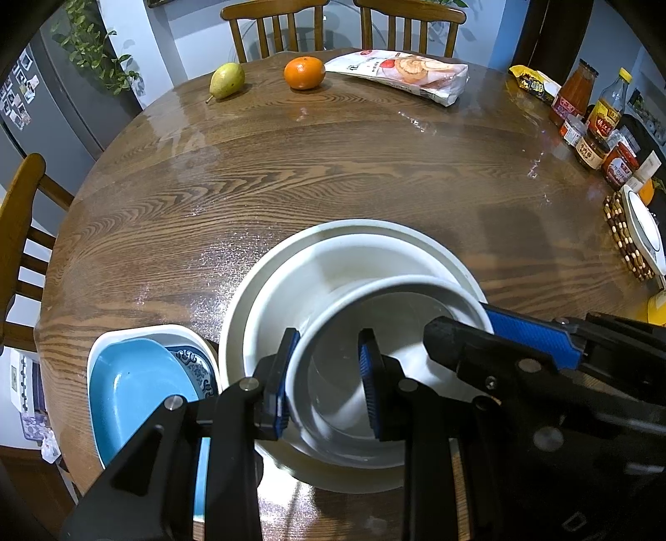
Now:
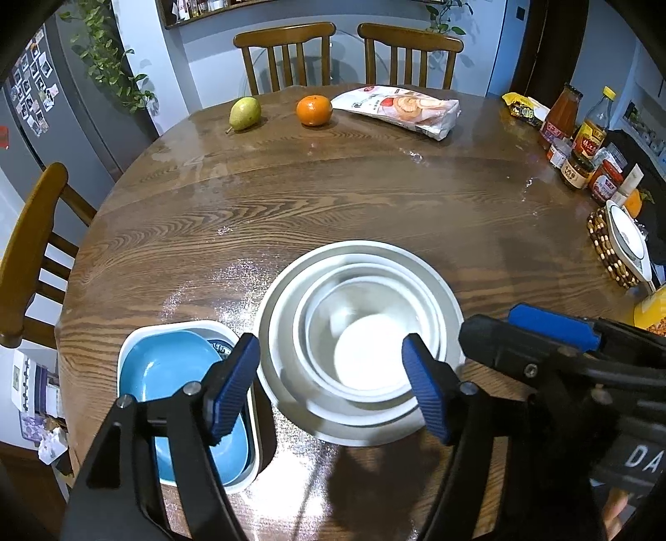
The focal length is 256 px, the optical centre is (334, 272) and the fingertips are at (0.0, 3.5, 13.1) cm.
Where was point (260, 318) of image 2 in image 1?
[230, 319]
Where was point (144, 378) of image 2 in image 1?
[114, 389]
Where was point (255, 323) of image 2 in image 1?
[224, 326]
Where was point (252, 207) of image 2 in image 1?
[230, 180]
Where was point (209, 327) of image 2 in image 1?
[173, 332]
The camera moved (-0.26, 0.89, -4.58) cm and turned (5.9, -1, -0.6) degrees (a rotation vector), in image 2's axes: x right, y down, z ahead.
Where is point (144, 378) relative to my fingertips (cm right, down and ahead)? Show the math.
In image 1: (114, 389)
Lens distortion: too large to triangulate
Depth by eye ~ 17.4 cm
Right of the camera ~ -17.8 cm
Down from the camera ~ 9.9 cm
From the fingertips = (right, down, depth) - fingertips = (-17.8, 9.9, 17.4) - (0.0, 3.5, 13.1) = (-17.8, 6.4, 4.3) cm
Between the fingers? no
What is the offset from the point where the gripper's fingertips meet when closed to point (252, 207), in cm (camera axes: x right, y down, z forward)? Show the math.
In image 1: (230, 180)
Lens distortion: too large to triangulate
Depth by eye ~ 28.6 cm
Right of the camera ~ -9.8 cm
Down from the camera ~ -7.8 cm
From the fingertips = (right, down, depth) - fingertips = (-9.8, -7.8, 28.6) - (0.0, 3.5, 13.1) = (-9.8, -11.3, 15.5) cm
Between the fingers? no
